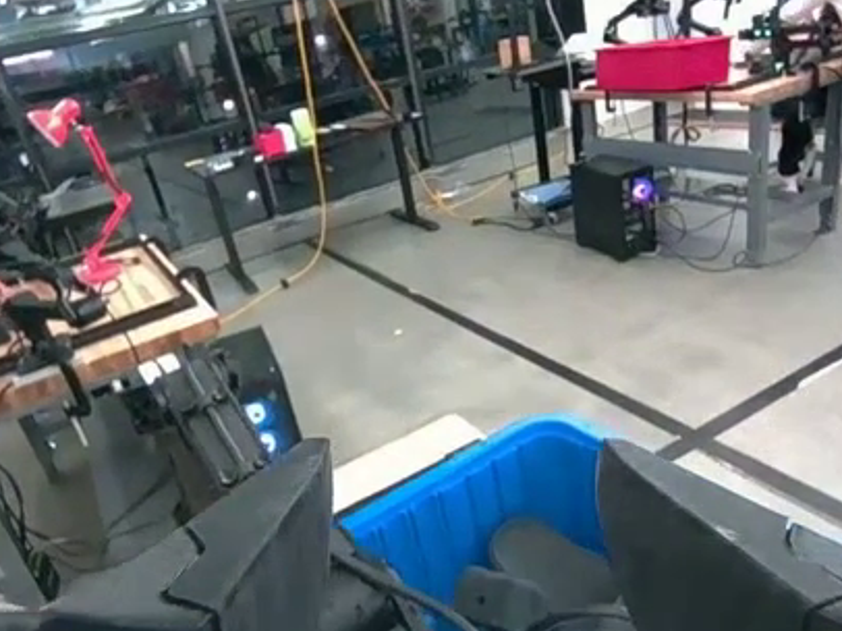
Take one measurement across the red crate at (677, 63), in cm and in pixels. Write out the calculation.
Physical span ≈ 63.8 cm
Edge pixels: (598, 64), (728, 64)
Span in the image = 728 - 598 = 130 px
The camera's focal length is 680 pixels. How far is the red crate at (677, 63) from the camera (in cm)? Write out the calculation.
Distance from the camera = focal length × physical span / span in the image = 680 × 63.8 / 130 = 333.7 cm
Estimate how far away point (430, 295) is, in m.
3.79
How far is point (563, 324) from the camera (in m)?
3.17
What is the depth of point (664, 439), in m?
2.28
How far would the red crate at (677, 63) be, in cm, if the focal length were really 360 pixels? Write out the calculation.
Distance from the camera = focal length × physical span / span in the image = 360 × 63.8 / 130 = 176.7 cm
